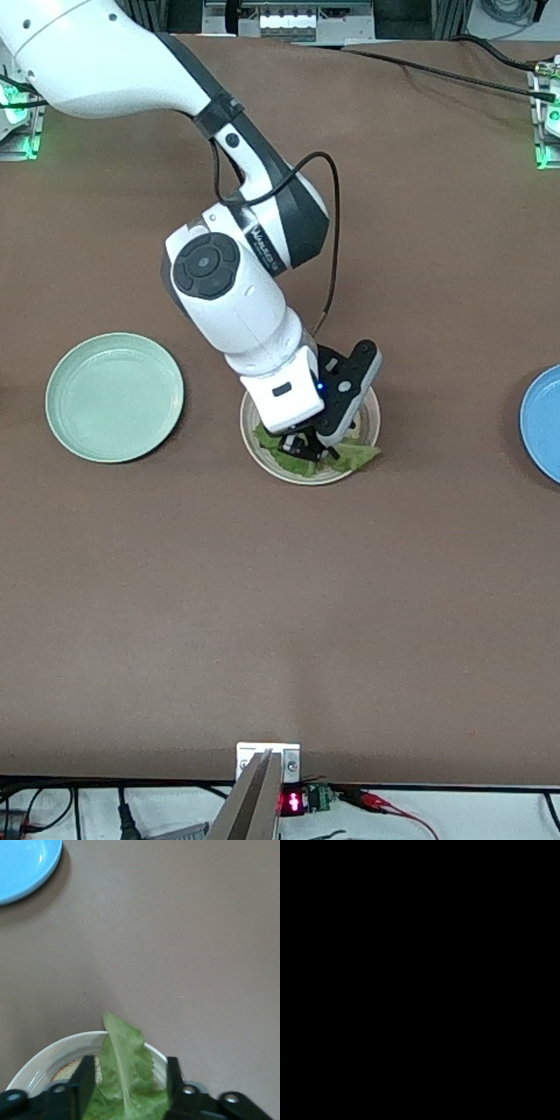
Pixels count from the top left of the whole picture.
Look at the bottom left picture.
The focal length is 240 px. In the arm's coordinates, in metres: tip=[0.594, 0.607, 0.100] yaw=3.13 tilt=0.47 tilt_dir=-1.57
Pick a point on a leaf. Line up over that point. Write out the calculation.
Leaf: pixel (125, 1063)
Spot straight below the gripper: (136, 1070)
Error right in the picture: about -0.011 m
Error up in the picture: about 0.007 m
Picture right, in the arm's axes = (cos(yaw), sin(yaw)) = (cos(3.13), sin(3.13)) = (-1.000, 0.012)
Picture up, in the arm's axes = (-sin(yaw), cos(yaw)) = (-0.012, -1.000)
Move = error right * picture right + error up * picture up = -0.011 * (-1.000, 0.012) + 0.007 * (-0.012, -1.000) = (0.011, -0.007) m
Goal = tip + move = (0.594, 0.607) + (0.011, -0.007) = (0.605, 0.600) m
Length of the move = sqrt(0.011^2 + (-0.007)^2) = 0.013 m
Lined up to begin with (within 0.02 m)? 0.013 < 0.02, so yes
